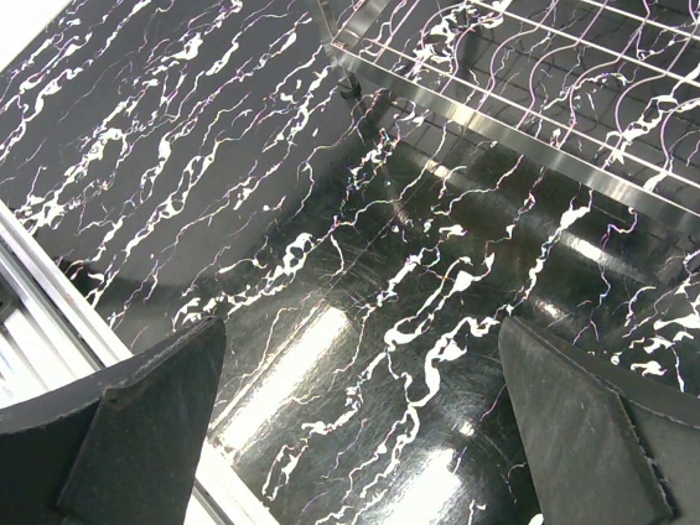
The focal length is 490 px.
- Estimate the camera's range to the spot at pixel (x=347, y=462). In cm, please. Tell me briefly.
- From the viewpoint of this photo, the spot at pixel (x=347, y=462) is 39.8 centimetres away.
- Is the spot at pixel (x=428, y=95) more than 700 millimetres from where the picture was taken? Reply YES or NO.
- NO.
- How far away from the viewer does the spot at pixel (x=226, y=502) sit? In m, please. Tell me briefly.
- The distance from the camera to the spot at pixel (x=226, y=502) is 0.414 metres.
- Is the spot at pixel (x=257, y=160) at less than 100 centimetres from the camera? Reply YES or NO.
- YES.
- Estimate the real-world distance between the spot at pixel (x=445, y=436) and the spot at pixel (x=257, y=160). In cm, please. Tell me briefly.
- Straight-line distance, the spot at pixel (x=445, y=436) to the spot at pixel (x=257, y=160): 33.2 centimetres.
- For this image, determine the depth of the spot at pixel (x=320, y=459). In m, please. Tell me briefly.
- Measured from the camera, the spot at pixel (x=320, y=459) is 0.404 metres away.
